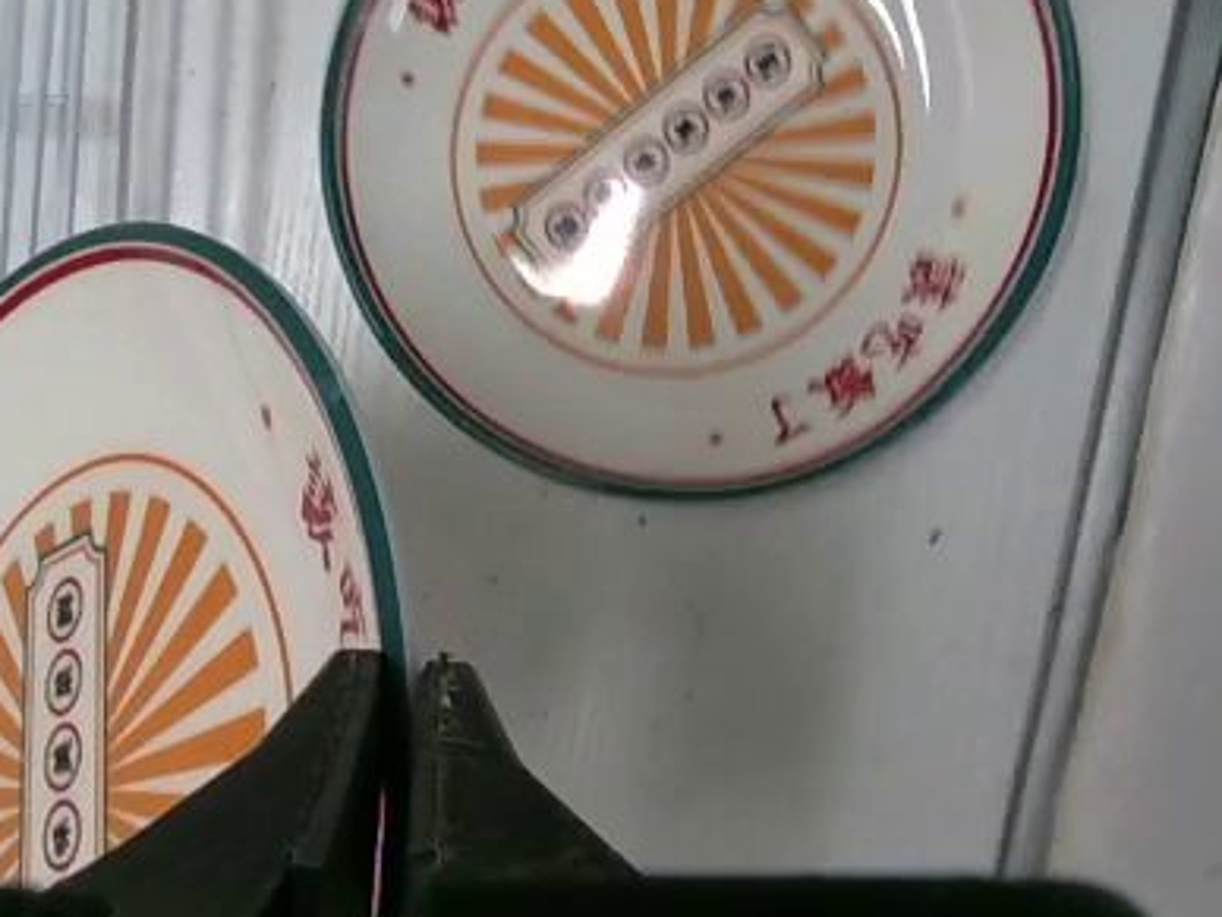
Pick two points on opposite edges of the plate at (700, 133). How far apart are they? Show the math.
Physical size ≈ 19.9 cm
Edges: (322, 137), (1078, 137)
Size in the image = 1078 - 322 = 756 px
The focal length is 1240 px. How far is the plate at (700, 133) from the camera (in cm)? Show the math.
Distance = focal length × physical size / size in the image = 1240 × 19.9 / 756 = 32.6 cm
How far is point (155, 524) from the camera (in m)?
0.20
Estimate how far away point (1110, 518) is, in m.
0.34
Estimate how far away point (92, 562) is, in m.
0.21
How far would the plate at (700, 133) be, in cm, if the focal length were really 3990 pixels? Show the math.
Distance = focal length × physical size / size in the image = 3990 × 19.9 / 756 = 105.0 cm
